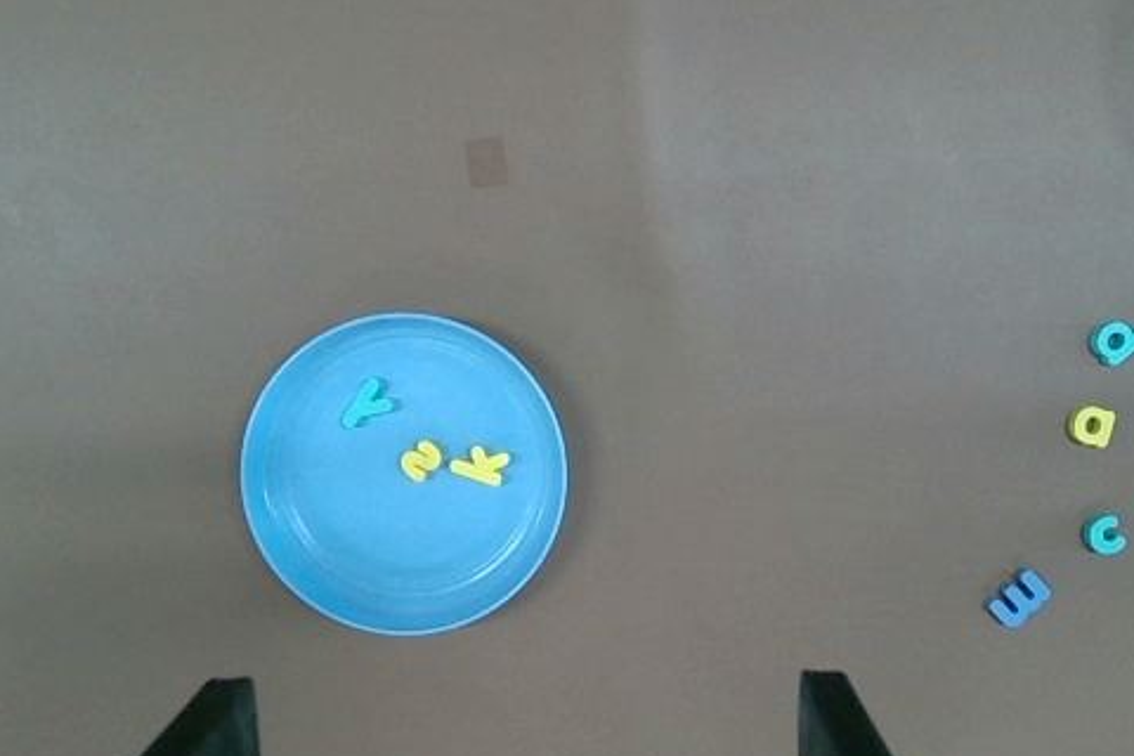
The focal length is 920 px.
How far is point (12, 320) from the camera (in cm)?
56.8
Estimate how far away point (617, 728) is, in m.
0.59
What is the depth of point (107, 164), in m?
0.56
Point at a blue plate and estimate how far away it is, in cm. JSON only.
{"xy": [402, 546], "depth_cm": 57.8}
